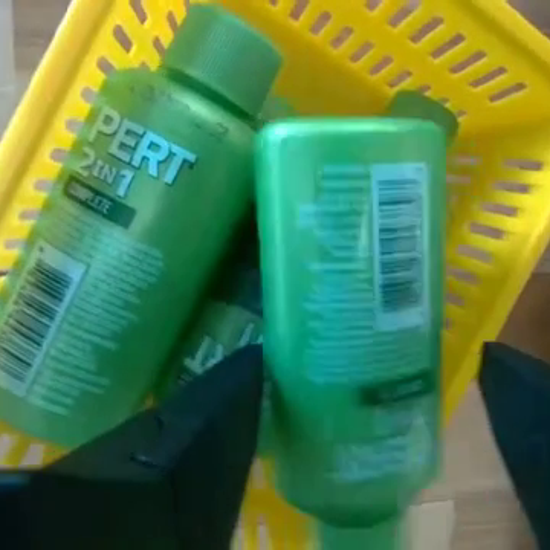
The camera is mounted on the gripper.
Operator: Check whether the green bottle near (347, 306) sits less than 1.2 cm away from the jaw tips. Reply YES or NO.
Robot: NO
